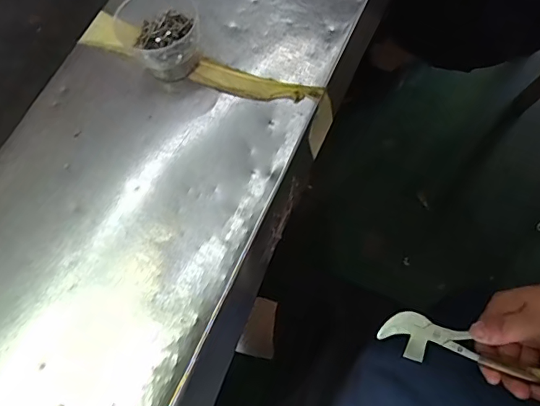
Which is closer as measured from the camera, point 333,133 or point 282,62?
point 282,62

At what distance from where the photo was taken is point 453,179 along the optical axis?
1.15m

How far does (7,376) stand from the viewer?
0.33 metres

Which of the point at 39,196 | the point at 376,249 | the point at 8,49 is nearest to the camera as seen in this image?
the point at 39,196

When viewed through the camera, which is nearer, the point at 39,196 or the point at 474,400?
the point at 39,196

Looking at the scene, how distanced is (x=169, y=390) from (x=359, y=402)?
0.768 feet

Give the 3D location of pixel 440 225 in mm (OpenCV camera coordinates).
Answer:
(363, 47, 992)

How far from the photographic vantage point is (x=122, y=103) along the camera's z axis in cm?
39.0

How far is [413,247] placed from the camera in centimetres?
100.3

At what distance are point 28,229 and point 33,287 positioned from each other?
0.144 ft

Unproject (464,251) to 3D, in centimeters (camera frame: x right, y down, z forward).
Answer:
(40.8, 10.1, 97.7)

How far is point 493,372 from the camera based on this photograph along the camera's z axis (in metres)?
0.44

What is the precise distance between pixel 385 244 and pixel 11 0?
0.79 m

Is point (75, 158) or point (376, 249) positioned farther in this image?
point (376, 249)

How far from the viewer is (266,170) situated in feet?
1.17

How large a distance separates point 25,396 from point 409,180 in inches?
40.05

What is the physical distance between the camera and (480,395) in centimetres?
43.6

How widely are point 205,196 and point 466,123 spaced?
95.6 cm

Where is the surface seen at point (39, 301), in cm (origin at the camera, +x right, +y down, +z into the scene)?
(-16.2, 6.9, 34.5)

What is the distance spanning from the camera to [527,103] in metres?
1.07

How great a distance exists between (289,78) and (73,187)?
0.618 feet

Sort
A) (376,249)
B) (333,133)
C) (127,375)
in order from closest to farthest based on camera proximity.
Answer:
(127,375) → (376,249) → (333,133)

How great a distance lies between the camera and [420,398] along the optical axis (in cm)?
45.6
